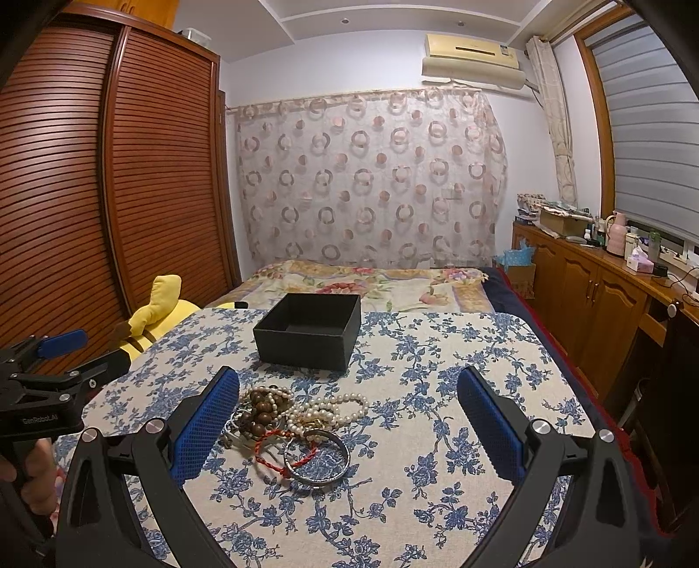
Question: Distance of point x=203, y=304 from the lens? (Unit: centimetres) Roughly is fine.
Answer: Somewhere near 122 cm.

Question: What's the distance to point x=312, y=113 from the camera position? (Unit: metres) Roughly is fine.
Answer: Close to 1.87 m.

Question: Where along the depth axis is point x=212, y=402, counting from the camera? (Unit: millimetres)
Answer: 86 mm or so.

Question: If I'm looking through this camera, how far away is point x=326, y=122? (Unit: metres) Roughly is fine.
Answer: Estimated at 1.89 m.

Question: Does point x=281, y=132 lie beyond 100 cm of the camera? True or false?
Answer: True.

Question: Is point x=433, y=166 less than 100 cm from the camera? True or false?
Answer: False.

